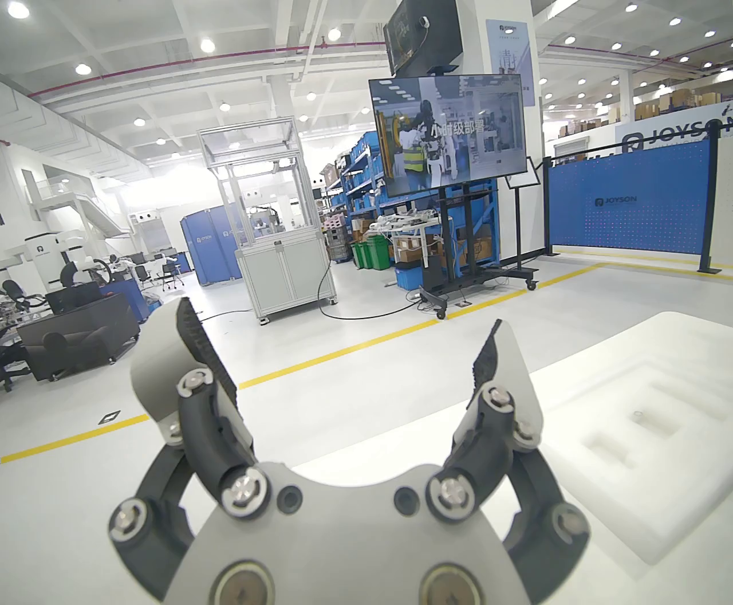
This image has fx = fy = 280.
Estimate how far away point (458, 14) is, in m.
2.62
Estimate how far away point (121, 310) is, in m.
3.35
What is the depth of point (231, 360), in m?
2.36
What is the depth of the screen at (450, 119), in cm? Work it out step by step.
Physical size ≈ 78.8 cm
Endpoints: (444, 75), (459, 181)
Apparent size = √((459 - 444)² + (181 - 75)²) = 107 px
Depth = focal length × physical size / apparent size = 280 × 78.8 / 107 = 206.2 cm
